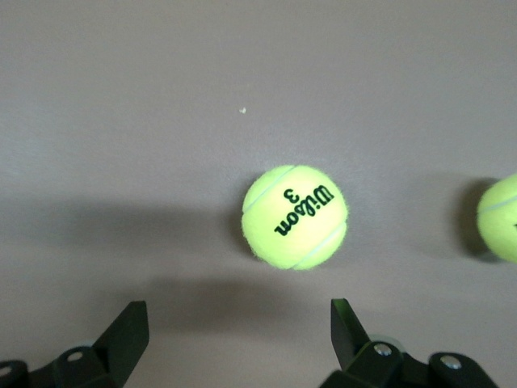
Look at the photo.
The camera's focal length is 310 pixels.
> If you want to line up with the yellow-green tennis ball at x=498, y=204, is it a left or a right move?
Confirmed: right.
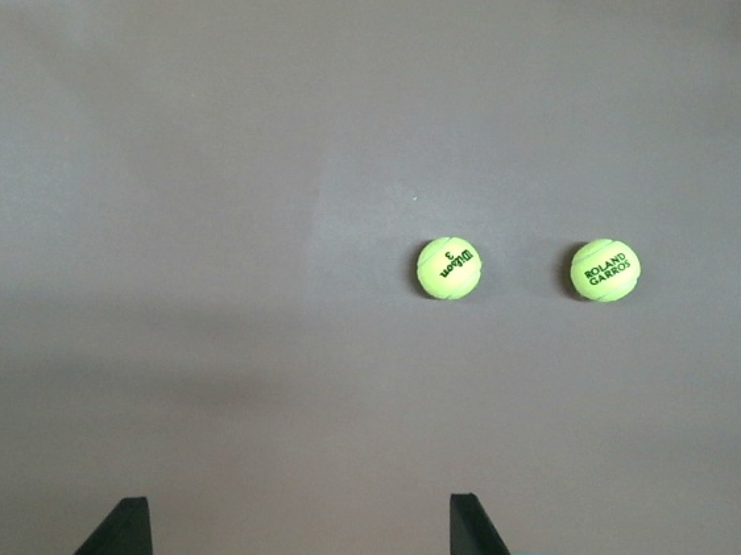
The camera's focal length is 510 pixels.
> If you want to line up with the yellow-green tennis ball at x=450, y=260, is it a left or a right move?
Confirmed: right.
